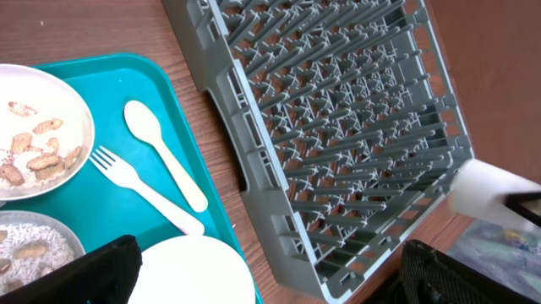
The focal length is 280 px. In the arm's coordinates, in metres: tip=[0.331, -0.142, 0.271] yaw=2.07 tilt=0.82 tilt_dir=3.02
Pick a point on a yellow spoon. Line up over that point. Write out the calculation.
Yellow spoon: at (178, 171)
Going straight down, the gripper lands at: (146, 215)
Gap right in the image ≈ 0.031 m
Gap up in the image ≈ 0.053 m
Image right, in the arm's axes = (cos(yaw), sin(yaw)) = (cos(2.07), sin(2.07)) = (-0.479, 0.878)
Image up, in the arm's axes = (-sin(yaw), cos(yaw)) = (-0.878, -0.479)
Move = gap right × image right + gap up × image up = 0.031 × (-0.479, 0.878) + 0.053 × (-0.878, -0.479) = (-0.061, 0.002) m
Target = tip + move = (0.331, -0.142) + (-0.061, 0.002) = (0.270, -0.140) m
Length of the move = √((-0.061)² + 0.002²) = 0.061 m
Lined up to begin with (within 0.02 m)? 0.061 ≥ 0.02, so no
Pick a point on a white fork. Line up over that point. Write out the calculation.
White fork: at (139, 190)
Going straight down, the gripper lands at: (146, 215)
Gap right in the image ≈ -0.012 m
Gap up in the image ≈ 0.028 m
Image right, in the arm's axes = (cos(yaw), sin(yaw)) = (cos(2.07), sin(2.07)) = (-0.479, 0.878)
Image up, in the arm's axes = (-sin(yaw), cos(yaw)) = (-0.878, -0.479)
Move = gap right × image right + gap up × image up = -0.012 × (-0.479, 0.878) + 0.028 × (-0.878, -0.479) = (-0.019, -0.024) m
Target = tip + move = (0.331, -0.142) + (-0.019, -0.024) = (0.312, -0.166) m
Length of the move = √((-0.019)² + (-0.024)²) = 0.031 m
Lined up to begin with (within 0.02 m)? 0.031 ≥ 0.02, so no
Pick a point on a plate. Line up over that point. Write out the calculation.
Plate: at (190, 270)
Going straight down, the gripper lands at: (146, 215)
Gap right in the image ≈ 0.056 m
Gap up in the image ≈ -0.069 m
Image right, in the arm's axes = (cos(yaw), sin(yaw)) = (cos(2.07), sin(2.07)) = (-0.479, 0.878)
Image up, in the arm's axes = (-sin(yaw), cos(yaw)) = (-0.878, -0.479)
Move = gap right × image right + gap up × image up = 0.056 × (-0.479, 0.878) + (-0.069) × (-0.878, -0.479) = (0.034, 0.082) m
Target = tip + move = (0.331, -0.142) + (0.034, 0.082) = (0.365, -0.060) m
Length of the move = √(0.034² + 0.082²) = 0.089 m
Lined up to begin with (within 0.02 m)? 0.089 ≥ 0.02, so no
